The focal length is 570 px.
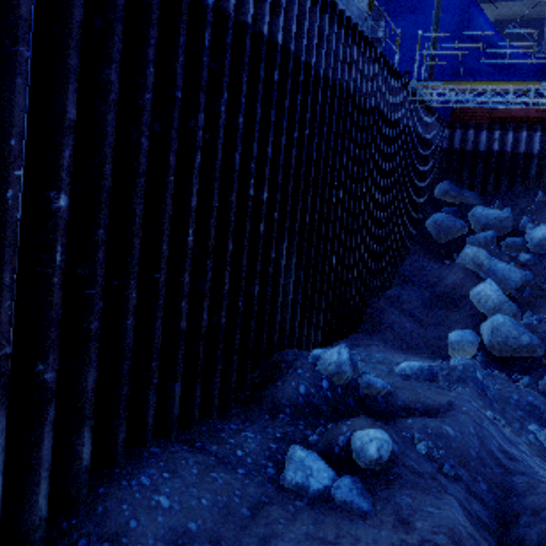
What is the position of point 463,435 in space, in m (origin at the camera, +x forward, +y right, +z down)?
(8.12, 2.30, 1.97)

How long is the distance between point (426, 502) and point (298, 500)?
133 centimetres

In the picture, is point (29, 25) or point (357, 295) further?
point (357, 295)

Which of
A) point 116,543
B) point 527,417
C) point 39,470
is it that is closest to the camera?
point 39,470

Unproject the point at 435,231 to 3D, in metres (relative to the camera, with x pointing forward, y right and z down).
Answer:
(22.68, 5.81, -1.75)

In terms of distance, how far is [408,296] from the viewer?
58.1ft

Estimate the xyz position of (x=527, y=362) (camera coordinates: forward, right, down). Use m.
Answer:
(15.97, 6.09, 2.05)

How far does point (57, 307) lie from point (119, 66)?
195 cm

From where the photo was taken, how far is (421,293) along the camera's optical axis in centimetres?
1883

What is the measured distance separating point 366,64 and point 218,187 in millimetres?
6667

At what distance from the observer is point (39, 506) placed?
4.29 m

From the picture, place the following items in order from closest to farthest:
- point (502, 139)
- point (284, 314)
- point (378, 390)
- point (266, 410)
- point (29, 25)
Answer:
point (29, 25) → point (266, 410) → point (378, 390) → point (284, 314) → point (502, 139)

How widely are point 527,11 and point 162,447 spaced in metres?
34.3

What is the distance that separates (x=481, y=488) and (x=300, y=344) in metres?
3.61

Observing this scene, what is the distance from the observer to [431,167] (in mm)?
24576

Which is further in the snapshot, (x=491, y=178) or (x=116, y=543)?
(x=491, y=178)

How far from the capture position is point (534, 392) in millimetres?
13196

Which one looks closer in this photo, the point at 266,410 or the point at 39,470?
the point at 39,470

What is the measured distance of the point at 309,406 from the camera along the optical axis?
25.5 feet

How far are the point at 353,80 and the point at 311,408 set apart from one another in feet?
21.8

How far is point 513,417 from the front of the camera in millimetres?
11332

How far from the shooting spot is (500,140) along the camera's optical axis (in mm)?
26617

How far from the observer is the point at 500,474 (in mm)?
8030
